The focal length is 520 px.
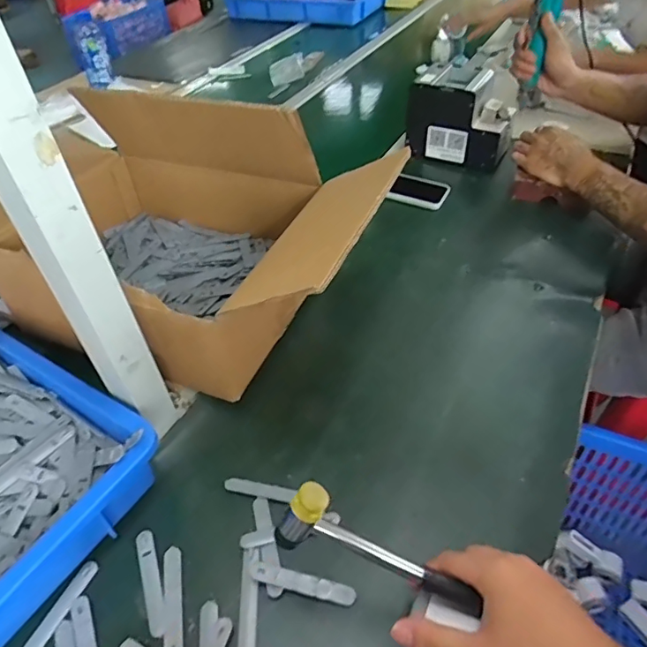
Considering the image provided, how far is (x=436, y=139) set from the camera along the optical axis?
992mm

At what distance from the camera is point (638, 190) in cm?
77.2

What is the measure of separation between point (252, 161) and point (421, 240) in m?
0.314

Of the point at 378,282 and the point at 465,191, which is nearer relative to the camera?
the point at 378,282

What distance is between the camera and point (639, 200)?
769mm

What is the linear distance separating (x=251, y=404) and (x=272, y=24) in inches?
68.30

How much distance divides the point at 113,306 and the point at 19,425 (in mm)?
213

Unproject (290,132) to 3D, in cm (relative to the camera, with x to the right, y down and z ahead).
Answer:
(-3.8, -22.2, 59.2)

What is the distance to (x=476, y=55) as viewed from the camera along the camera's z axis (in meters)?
1.459

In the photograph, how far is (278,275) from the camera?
20.10 inches

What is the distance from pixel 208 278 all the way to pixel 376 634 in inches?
18.90

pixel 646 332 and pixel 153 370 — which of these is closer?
pixel 153 370

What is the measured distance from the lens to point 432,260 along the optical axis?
82.9 centimetres

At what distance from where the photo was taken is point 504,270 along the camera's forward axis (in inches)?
31.84

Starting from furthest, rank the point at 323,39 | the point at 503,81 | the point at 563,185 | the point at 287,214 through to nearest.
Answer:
1. the point at 323,39
2. the point at 503,81
3. the point at 563,185
4. the point at 287,214

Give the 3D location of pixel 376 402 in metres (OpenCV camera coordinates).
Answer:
(0.063, 0.094, 0.619)

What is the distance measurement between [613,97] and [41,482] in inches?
43.38

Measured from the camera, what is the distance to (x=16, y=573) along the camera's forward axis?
1.439ft

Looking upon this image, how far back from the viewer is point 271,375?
62.5cm

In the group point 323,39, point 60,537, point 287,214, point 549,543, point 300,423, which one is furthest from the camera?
point 323,39

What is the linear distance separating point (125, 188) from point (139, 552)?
1.854 feet

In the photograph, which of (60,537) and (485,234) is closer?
(60,537)

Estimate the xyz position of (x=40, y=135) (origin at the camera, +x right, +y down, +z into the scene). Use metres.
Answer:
(-0.196, -0.130, 0.349)
